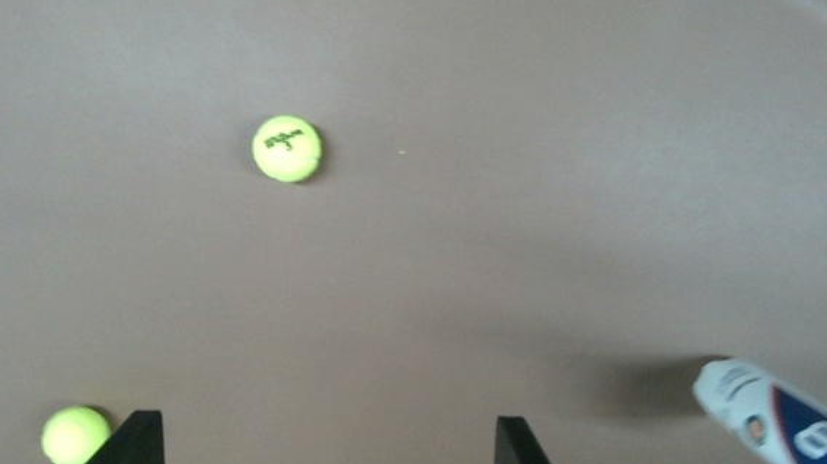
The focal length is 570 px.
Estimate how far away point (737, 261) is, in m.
0.633
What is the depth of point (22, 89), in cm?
62.9
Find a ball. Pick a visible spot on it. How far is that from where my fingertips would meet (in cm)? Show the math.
Where the fingertips would meet: pixel (330, 447), depth: about 16.4 cm
Ball: pixel (289, 144), depth: about 57.2 cm
Ahead = object depth - fingertip depth = 57.2 - 16.4 = 40.8 cm
Right of the fingertips: about -6.7 cm
Down from the fingertips: about -15.3 cm
Distance = sqrt(ahead^2 + right^2 + down^2) = sqrt(40.8^2 + (-6.7)^2 + (-15.3)^2) = 44.1 cm
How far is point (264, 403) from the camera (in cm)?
67.5
